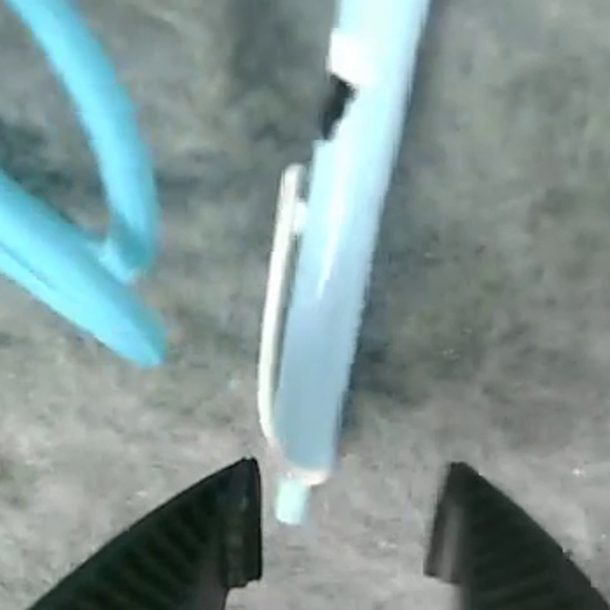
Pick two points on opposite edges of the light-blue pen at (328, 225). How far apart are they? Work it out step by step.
Physical size ≈ 1.5 cm
Opposite edges: (277, 215), (376, 236)
Apparent size = √((376 − 277)² + (236 − 215)²) = 101 px
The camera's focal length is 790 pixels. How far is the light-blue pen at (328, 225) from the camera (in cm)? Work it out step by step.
Depth = focal length × physical size / apparent size = 790 × 1.5 / 101 = 11.7 cm
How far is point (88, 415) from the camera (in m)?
0.134
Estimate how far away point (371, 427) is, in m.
0.135
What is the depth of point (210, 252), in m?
0.120
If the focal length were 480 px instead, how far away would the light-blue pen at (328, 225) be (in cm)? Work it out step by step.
Depth = focal length × physical size / apparent size = 480 × 1.5 / 101 = 7.1 cm
